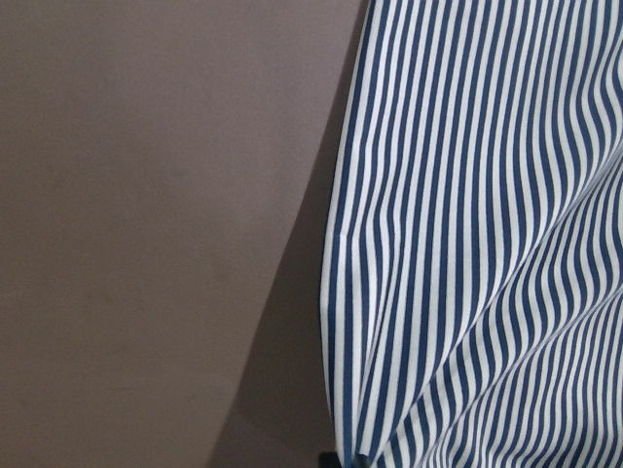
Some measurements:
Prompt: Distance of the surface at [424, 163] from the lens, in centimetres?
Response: 20.4 centimetres.

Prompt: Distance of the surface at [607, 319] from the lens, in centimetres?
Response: 22.8 centimetres.

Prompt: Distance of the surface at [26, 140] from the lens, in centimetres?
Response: 17.2 centimetres.

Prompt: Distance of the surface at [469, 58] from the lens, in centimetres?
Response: 21.1 centimetres.

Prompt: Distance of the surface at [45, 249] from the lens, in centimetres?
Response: 17.4 centimetres.

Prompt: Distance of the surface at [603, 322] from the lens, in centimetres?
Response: 22.8 centimetres.

